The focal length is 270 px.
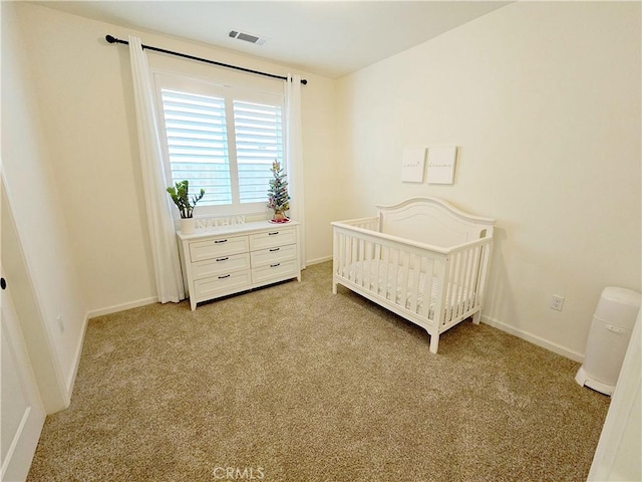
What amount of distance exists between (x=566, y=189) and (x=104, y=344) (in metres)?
3.56

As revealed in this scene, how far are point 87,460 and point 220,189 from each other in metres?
2.35

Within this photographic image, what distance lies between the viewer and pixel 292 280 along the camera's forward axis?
334cm

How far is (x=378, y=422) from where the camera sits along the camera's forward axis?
144 centimetres

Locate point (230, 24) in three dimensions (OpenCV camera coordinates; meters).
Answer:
(-0.75, -1.79, 2.22)

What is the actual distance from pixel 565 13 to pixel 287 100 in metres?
2.44

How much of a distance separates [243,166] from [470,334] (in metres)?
2.82

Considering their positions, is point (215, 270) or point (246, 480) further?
point (215, 270)

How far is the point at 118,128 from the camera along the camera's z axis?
235 cm

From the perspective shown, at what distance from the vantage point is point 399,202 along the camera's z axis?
2.95 meters

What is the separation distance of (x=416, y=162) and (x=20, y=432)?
10.6 feet

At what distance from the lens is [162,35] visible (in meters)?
2.42

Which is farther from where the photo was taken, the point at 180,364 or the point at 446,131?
the point at 446,131

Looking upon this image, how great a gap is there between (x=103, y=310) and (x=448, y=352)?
304 centimetres

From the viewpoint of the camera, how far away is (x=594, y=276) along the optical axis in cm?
178

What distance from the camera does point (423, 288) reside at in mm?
2152

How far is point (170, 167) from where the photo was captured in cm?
264

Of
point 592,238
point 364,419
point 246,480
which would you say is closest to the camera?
point 246,480

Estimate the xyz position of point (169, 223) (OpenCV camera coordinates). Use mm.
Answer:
(-1471, -170, 2598)

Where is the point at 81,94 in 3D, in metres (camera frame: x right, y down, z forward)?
(-1.94, -1.18, 2.17)

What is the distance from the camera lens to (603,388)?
1615 millimetres

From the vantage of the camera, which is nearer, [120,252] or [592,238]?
[592,238]

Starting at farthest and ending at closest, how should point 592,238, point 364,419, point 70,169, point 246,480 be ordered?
point 70,169
point 592,238
point 364,419
point 246,480
